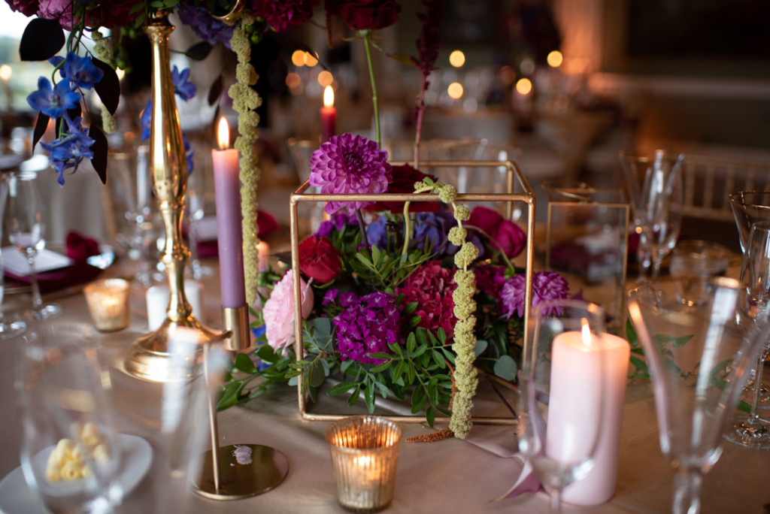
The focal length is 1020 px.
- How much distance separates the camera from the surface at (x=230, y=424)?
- It's roughly 104.3 cm from the lens.
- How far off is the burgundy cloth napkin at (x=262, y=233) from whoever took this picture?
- Somewhere near 151.8 cm.
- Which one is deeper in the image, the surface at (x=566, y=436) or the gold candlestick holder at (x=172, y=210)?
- It would be the gold candlestick holder at (x=172, y=210).
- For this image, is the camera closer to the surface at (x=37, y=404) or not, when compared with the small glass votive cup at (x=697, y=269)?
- yes
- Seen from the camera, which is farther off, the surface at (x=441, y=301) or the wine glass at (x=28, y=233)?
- I think the wine glass at (x=28, y=233).
